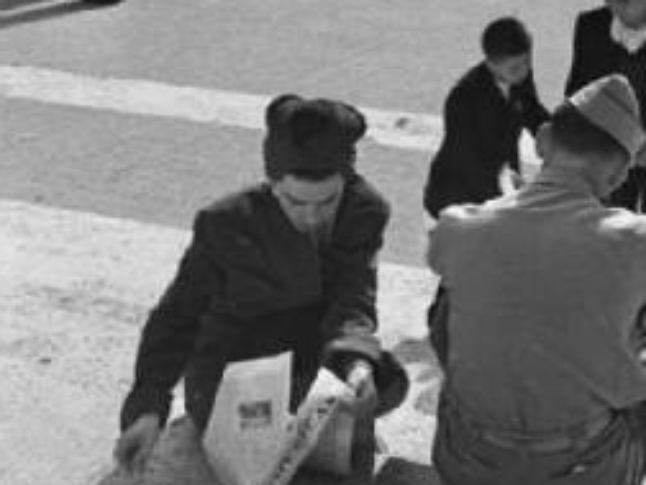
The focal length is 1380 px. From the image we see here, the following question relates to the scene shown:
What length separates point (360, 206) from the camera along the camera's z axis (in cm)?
374

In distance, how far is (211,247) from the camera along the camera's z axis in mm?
3655

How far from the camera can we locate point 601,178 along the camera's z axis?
3.27 meters

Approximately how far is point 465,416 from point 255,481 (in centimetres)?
54

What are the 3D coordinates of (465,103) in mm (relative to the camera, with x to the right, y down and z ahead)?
(530, -516, 5138)

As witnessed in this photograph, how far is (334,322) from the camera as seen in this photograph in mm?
3717

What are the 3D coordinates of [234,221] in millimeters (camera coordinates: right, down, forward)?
(-231, -54, 3624)

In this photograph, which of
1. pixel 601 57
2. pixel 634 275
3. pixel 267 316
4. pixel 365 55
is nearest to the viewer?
pixel 634 275

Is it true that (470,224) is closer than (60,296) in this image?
Yes

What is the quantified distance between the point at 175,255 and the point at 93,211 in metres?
0.96

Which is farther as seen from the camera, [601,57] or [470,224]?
[601,57]

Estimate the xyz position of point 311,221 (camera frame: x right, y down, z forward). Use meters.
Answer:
(-0.03, -0.05, 3.68)

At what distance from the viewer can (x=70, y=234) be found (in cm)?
621

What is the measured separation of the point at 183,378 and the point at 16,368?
893mm

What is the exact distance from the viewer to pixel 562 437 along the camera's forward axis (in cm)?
328

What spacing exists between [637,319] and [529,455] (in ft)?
1.50

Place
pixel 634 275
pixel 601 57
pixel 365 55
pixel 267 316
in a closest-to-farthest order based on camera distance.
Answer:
pixel 634 275 → pixel 267 316 → pixel 601 57 → pixel 365 55

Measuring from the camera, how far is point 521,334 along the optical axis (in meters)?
3.23

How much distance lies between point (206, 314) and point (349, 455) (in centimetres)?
55

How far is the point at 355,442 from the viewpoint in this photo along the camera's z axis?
12.0ft

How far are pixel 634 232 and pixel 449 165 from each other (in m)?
2.10

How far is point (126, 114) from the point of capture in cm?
867

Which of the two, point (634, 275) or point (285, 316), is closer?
point (634, 275)
